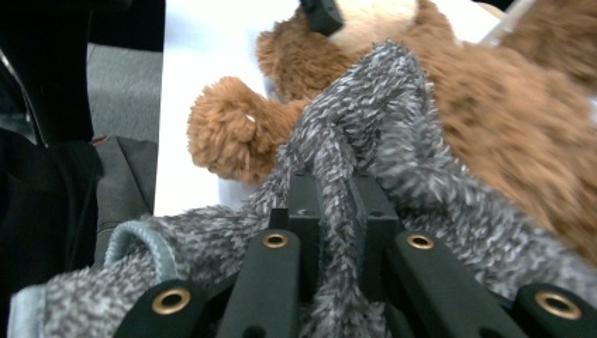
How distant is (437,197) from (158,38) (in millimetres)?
1303

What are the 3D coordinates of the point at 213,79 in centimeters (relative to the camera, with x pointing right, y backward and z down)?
(-8.1, -29.1, -8.5)

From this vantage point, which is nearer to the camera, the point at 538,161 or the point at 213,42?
the point at 538,161

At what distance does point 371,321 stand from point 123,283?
0.062 meters

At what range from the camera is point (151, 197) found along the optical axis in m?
0.307

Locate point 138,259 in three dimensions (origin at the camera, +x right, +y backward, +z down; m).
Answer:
(-0.043, -0.081, 0.024)

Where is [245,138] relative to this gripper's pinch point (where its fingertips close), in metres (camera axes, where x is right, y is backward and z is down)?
(-0.035, -0.037, -0.021)

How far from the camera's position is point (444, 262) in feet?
0.204

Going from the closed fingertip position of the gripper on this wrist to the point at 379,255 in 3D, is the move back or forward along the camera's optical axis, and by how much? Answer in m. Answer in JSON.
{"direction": "back", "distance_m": 0.038}

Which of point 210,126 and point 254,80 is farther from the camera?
point 254,80

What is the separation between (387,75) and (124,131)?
1.241 metres

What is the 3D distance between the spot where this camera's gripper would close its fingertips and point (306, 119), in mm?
26

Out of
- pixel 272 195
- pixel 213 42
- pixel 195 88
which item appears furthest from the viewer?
pixel 213 42

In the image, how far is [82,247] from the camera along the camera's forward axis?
238 millimetres

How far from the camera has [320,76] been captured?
19.6 cm

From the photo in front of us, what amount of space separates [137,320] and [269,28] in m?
0.378

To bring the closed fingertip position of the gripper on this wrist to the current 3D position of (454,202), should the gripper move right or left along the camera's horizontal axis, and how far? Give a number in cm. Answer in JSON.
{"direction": "right", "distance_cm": 3.6}

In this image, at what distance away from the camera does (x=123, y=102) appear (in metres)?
1.247

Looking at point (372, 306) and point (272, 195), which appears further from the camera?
point (272, 195)

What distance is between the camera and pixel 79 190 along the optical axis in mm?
278

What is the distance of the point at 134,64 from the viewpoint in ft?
4.696

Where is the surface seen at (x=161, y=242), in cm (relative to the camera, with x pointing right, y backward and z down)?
(-3.7, -8.1, 2.0)

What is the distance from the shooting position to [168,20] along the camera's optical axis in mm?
356

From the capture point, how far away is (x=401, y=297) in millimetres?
64

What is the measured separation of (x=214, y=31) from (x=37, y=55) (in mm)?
216

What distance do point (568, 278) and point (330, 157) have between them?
67 millimetres

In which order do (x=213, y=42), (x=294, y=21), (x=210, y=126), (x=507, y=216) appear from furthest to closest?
1. (x=213, y=42)
2. (x=294, y=21)
3. (x=210, y=126)
4. (x=507, y=216)
